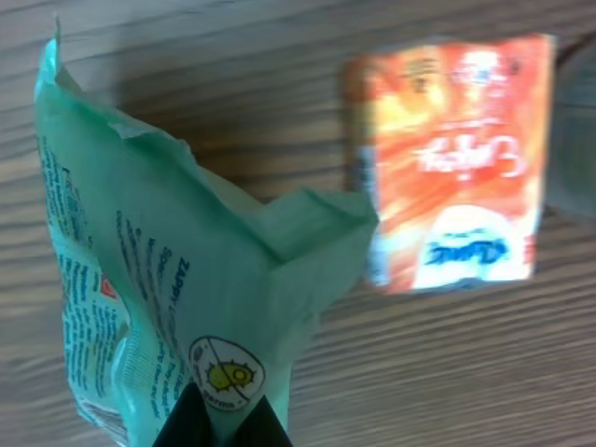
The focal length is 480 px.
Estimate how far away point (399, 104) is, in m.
0.132
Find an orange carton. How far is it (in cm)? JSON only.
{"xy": [449, 99], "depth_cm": 13.3}
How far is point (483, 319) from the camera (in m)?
0.190
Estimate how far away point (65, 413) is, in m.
0.189
